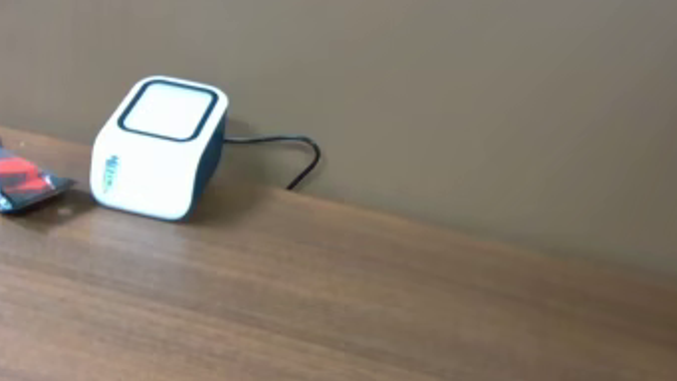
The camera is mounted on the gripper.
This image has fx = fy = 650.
Is the spot at pixel (594, 216) more distant from the camera than 40 centimetres?
Answer: yes
Is the spot at pixel (178, 202) more distant from the camera than 25 centimetres?
Answer: yes
Is the spot at pixel (142, 118) more distant from the camera than 100 centimetres?
Answer: no
Is the spot at pixel (168, 46) more distant from the camera than 30 centimetres?
Answer: yes
Is the spot at pixel (38, 126) more distant from the camera than 170 centimetres?
Answer: no
Is the spot at pixel (375, 366) more distant from the camera than 70 centimetres?
Answer: no
Given 140 centimetres, is the spot at pixel (94, 118) nearer the camera than that?
Answer: yes
